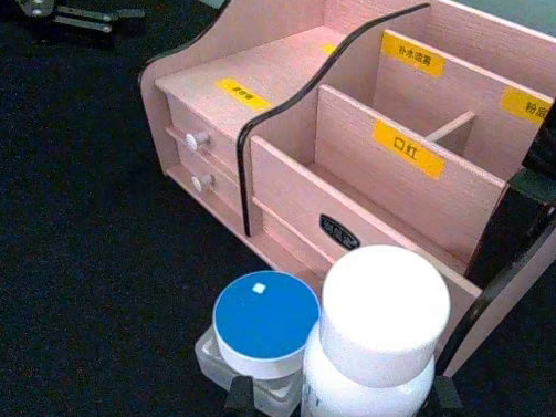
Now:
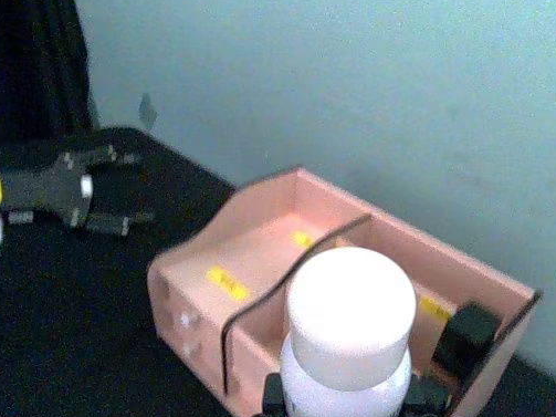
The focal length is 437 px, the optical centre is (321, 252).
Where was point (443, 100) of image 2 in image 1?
out of view
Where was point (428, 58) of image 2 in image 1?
out of view
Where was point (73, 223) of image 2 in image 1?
[36, 12]
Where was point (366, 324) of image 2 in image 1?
moved
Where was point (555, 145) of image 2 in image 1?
out of view
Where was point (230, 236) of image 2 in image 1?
[244, 45]
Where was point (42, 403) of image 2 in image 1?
[31, 243]
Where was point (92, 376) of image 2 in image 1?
[88, 216]
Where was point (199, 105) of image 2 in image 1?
out of view
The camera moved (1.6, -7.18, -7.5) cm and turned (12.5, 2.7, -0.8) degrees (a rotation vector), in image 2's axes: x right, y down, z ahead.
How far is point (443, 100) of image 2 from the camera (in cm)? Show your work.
Match in image 1: out of view, so can't triangulate
Depth by eye ≈ 42.8 cm
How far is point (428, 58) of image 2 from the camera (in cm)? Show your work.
Match in image 1: out of view, so can't triangulate
Depth by eye ≈ 42.3 cm
